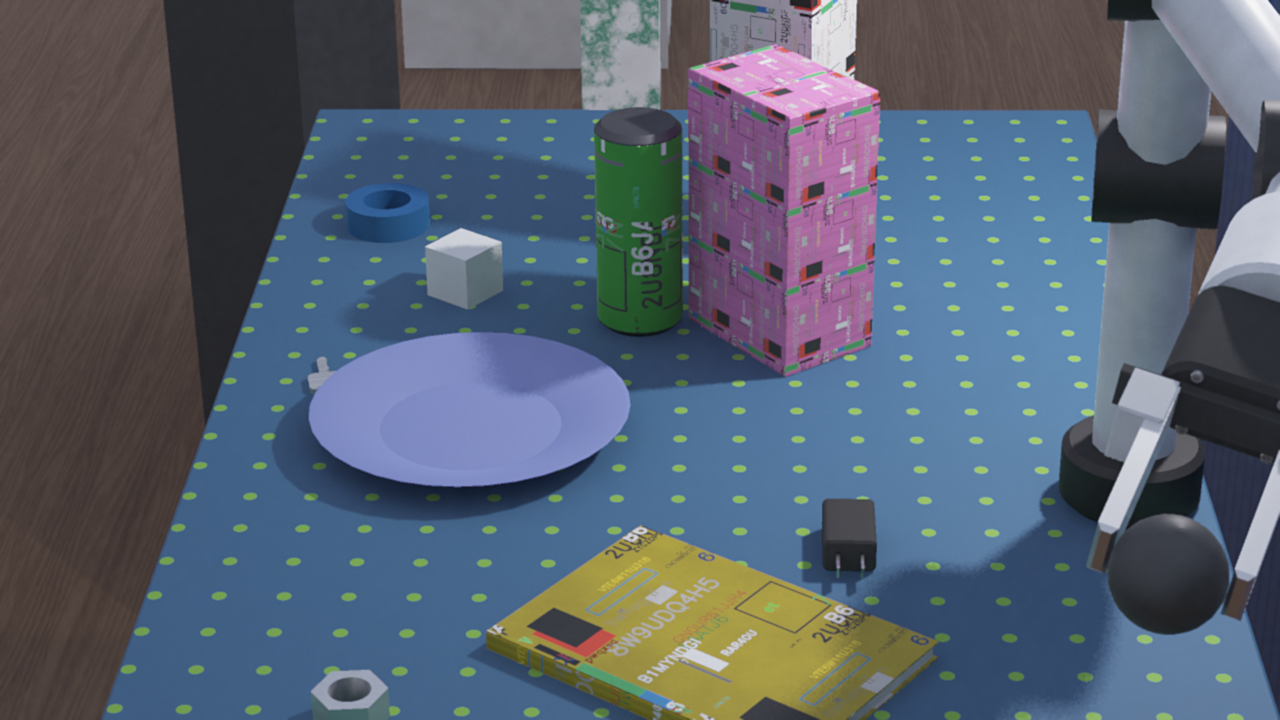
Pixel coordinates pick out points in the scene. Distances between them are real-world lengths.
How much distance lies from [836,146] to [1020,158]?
0.370m

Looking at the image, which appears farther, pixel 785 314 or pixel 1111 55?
pixel 1111 55

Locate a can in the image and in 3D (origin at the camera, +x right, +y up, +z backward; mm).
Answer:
(639, 221), at (0, 83, -1595)

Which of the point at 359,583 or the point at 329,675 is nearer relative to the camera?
the point at 329,675

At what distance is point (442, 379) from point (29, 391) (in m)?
2.091

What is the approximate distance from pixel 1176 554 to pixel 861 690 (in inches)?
14.75

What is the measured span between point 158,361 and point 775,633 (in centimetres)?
241.1

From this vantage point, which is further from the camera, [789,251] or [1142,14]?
[789,251]

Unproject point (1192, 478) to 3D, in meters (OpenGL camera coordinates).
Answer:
(0.296, -0.064, -1.423)

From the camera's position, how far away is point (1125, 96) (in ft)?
4.371

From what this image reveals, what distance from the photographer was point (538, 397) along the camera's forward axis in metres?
1.559

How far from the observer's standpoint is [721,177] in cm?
158.2

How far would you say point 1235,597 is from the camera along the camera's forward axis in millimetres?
939

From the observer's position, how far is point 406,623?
1.354 metres

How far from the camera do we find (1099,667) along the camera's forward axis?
131.3cm

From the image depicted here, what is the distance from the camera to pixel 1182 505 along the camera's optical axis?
1.426 m

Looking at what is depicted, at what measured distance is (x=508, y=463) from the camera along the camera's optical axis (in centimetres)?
149.0

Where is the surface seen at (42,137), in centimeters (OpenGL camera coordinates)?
(-97.4, 36.3, -432.4)
